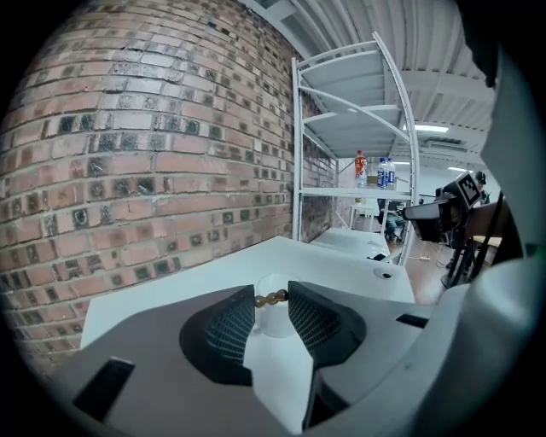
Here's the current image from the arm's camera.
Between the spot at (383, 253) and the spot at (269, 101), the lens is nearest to the spot at (269, 101).
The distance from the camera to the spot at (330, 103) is 878 millimeters.
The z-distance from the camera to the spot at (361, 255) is 759 millimeters.
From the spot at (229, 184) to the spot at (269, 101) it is 506 millimeters.
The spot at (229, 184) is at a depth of 456 millimeters.
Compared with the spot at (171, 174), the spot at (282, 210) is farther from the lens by 427 millimeters.
